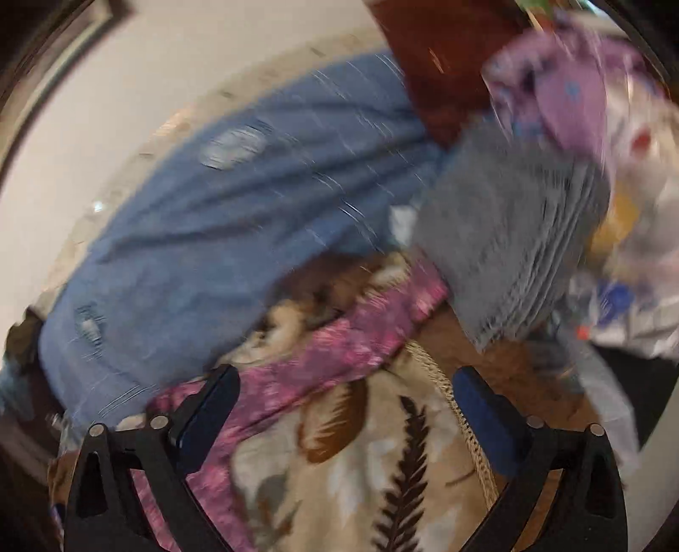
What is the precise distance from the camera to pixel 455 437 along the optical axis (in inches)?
8.23

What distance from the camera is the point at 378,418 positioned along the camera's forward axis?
0.848 ft

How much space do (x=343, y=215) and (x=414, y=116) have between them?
23.1cm

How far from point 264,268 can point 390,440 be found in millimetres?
330

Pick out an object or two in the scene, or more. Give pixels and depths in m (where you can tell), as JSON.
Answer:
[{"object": "blue pillow", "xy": [211, 254], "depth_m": 0.414}, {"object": "blanket", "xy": [360, 467], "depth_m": 0.212}, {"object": "grey folded cloth", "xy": [509, 237]}]

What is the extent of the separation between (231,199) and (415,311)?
1.104 ft

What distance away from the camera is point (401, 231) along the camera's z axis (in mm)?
422

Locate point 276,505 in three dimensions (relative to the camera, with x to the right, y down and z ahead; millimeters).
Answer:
(-77, 252, 218)

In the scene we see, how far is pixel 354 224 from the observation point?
0.44 meters

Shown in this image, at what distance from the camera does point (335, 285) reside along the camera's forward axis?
376mm

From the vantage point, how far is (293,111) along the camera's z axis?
0.39 metres

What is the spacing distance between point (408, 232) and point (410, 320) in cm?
18.0

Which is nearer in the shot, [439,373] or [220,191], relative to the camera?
[439,373]

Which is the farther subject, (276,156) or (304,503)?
(276,156)

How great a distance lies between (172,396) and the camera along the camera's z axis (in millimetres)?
433

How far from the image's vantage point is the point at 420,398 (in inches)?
10.06

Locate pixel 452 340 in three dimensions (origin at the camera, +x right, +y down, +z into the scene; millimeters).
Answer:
(121, 56, 265)

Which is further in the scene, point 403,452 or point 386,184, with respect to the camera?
point 386,184
